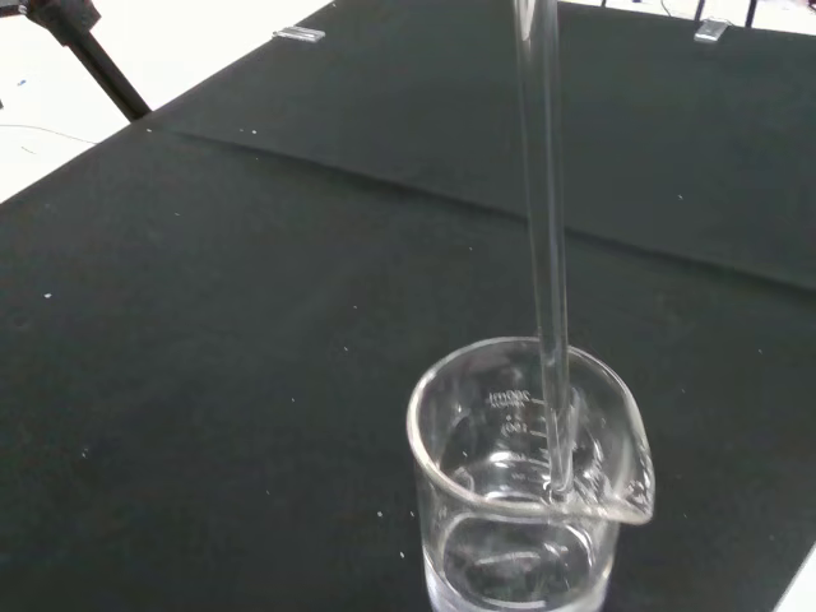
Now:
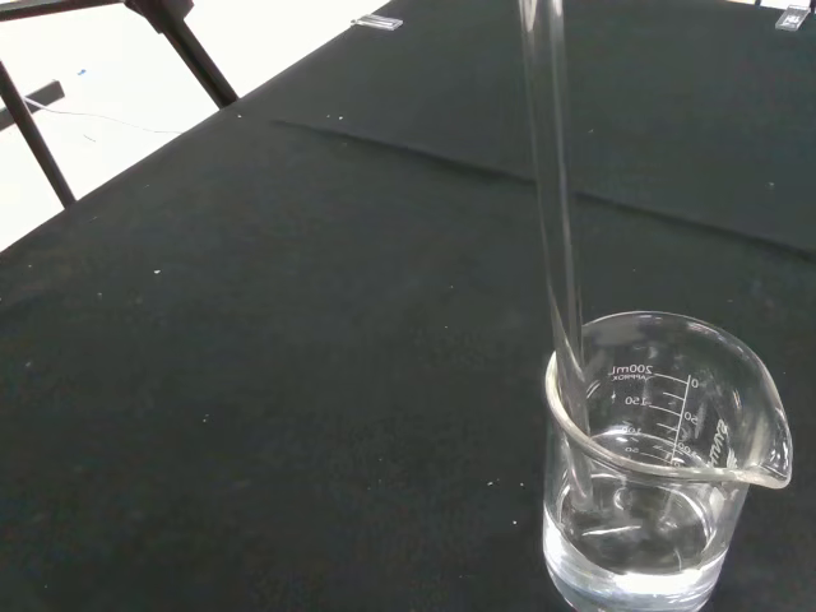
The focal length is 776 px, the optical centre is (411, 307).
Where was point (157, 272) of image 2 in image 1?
[48, 295]
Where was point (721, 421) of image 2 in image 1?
[595, 446]
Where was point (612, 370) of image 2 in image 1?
[489, 396]
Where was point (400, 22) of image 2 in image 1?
[323, 34]
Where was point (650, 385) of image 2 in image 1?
[528, 411]
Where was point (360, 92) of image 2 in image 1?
[275, 105]
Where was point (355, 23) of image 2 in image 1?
[276, 35]
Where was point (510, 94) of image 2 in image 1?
[427, 108]
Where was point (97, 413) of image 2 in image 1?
out of view
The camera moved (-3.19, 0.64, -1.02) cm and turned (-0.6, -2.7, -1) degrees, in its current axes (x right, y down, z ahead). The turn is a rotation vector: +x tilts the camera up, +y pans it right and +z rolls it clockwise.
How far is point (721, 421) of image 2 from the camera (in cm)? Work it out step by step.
In image 1: (595, 446)
Lens distortion: small
With the camera's turn undone = (595, 446) rotated by (0.6, 2.7, 1) degrees = (631, 443)
Parallax in x = 631 - 721 = -90 px
Pixels from centre = 631 - 411 = 220 px
Depth = (focal length * move right - pixels from centre * move ahead) / parallax = (776 * (-3.19) - 220 * (-1.02)) / (-90) = (-2475.44 - (-224.4)) / (-90) = -2251.04 / (-90) = 25.0 cm
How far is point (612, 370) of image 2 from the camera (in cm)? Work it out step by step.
In image 1: (489, 396)
Lens distortion: small
With the camera's turn undone = (489, 396) rotated by (0.6, 2.7, 1) degrees = (525, 390)
Parallax in x = 525 - 612 = -87 px
Pixels from centre = 525 - 411 = 114 px
Depth = (focal length * move right - pixels from centre * move ahead) / parallax = (776 * (-3.19) - 114 * (-1.02)) / (-87) = (-2475.44 - (-116.28)) / (-87) = -2359.16 / (-87) = 27.1 cm
